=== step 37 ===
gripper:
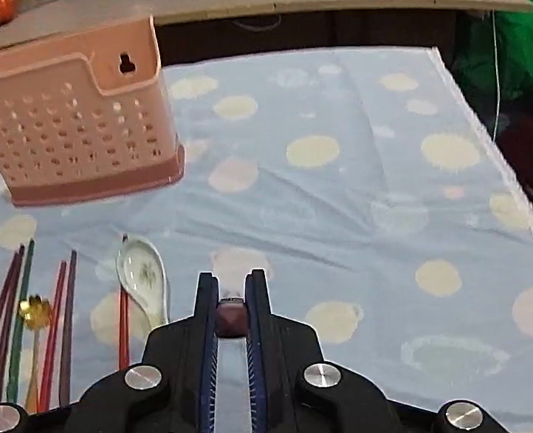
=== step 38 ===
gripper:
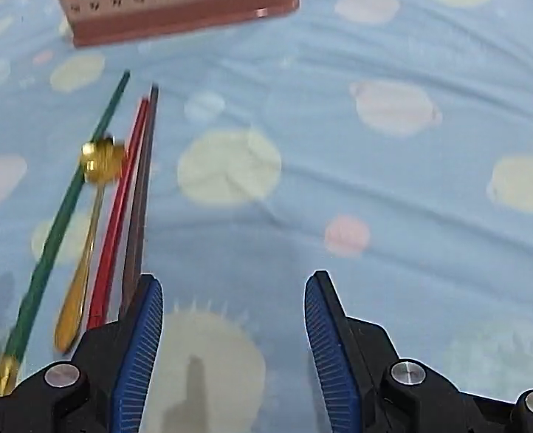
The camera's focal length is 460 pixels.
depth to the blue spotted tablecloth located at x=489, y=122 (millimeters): 218
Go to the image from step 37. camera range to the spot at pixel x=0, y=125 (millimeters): 356
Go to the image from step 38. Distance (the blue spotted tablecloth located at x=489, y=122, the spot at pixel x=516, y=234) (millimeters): 69
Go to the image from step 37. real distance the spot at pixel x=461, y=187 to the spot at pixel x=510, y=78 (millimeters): 650
